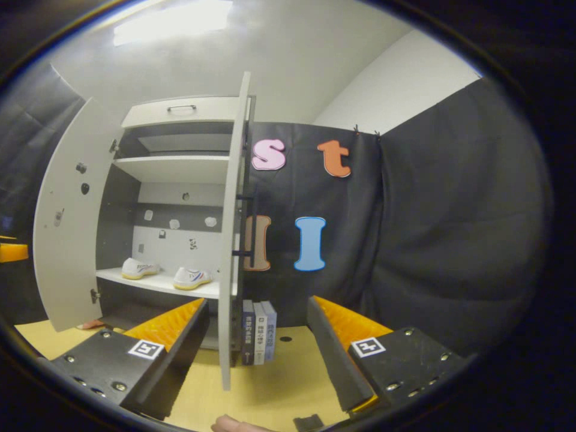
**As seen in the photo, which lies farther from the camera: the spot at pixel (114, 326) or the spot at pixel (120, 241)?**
the spot at pixel (120, 241)

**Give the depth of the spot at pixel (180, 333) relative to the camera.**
0.079 meters

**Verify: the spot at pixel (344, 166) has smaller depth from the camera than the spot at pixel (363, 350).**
no

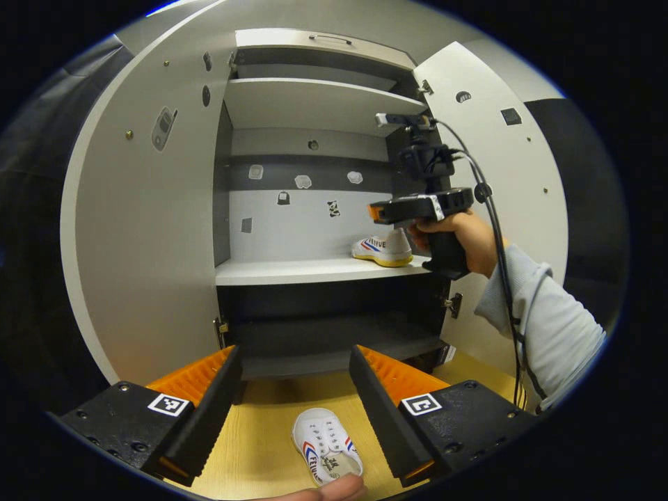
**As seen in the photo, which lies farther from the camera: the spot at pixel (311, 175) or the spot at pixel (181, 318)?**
the spot at pixel (311, 175)

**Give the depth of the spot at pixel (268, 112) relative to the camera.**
0.481 meters

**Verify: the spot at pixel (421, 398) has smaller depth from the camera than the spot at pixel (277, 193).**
yes

